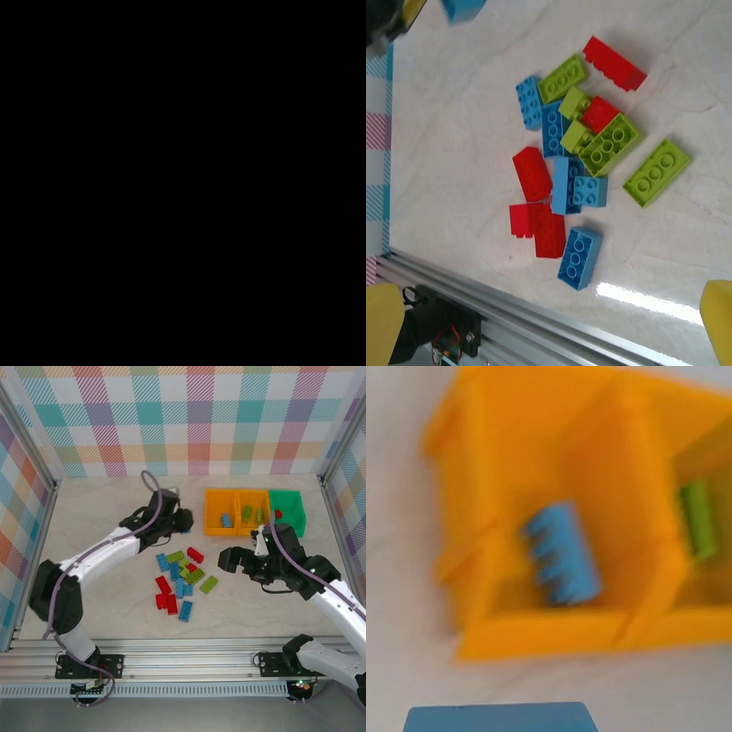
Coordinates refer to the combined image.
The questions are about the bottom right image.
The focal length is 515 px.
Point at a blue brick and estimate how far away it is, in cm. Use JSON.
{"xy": [560, 554], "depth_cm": 31.9}
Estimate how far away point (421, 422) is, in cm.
34.4
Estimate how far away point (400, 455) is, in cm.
32.9
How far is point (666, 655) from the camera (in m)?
0.373
